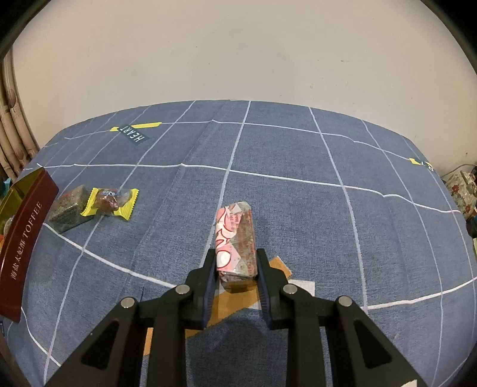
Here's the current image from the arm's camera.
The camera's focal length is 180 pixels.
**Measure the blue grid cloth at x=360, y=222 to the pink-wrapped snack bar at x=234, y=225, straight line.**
Looks like 0.121 m.

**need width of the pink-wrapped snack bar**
I'd estimate 0.023 m.

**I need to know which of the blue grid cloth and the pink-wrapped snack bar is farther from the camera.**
The blue grid cloth is further.

